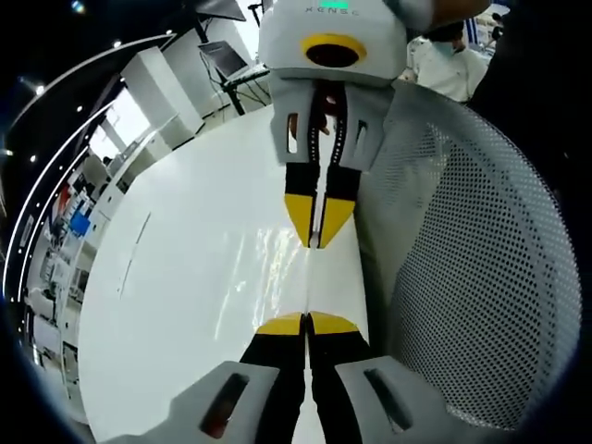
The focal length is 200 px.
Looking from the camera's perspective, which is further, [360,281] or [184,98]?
[184,98]

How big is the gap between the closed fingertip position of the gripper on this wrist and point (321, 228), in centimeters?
5.6

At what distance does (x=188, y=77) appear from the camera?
308.3 cm

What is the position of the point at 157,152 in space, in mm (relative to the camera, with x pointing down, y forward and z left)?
(-1138, 2373, 2305)

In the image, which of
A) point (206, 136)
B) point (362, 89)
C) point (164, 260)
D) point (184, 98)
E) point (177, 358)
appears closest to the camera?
point (362, 89)

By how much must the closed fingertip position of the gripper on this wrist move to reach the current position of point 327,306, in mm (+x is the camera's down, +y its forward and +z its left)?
(41, 75, -31)

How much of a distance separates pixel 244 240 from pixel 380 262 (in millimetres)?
198

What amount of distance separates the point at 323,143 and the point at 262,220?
0.202 metres

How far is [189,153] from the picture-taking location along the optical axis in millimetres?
660

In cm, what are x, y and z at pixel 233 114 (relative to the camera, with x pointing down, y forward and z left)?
(-220.1, 336.3, 137.2)

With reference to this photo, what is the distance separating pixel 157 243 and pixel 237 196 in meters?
0.243

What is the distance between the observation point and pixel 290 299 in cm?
21.7

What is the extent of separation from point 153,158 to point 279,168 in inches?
123.08

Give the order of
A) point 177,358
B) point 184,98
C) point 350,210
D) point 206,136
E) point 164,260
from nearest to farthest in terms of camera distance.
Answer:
1. point 350,210
2. point 177,358
3. point 164,260
4. point 206,136
5. point 184,98

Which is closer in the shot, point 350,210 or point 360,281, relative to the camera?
point 350,210

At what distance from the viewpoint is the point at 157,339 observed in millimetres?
228

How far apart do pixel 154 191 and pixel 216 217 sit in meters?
0.464

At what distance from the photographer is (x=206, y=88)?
3444 mm

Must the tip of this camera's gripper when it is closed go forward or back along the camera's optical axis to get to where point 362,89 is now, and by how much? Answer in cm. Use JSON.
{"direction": "back", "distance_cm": 2.8}

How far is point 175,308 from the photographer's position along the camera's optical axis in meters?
0.256

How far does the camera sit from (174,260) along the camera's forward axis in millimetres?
322

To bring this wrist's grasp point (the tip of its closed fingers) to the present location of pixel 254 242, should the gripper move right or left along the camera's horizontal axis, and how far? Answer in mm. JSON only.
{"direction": "left", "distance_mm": 66}

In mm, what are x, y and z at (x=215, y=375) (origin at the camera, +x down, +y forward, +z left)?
(50, 46, 29)

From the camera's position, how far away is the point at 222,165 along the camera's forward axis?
1.535ft

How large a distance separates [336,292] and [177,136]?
4771 millimetres

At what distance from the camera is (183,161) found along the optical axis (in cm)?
62.5

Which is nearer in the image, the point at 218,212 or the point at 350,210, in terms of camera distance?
the point at 350,210
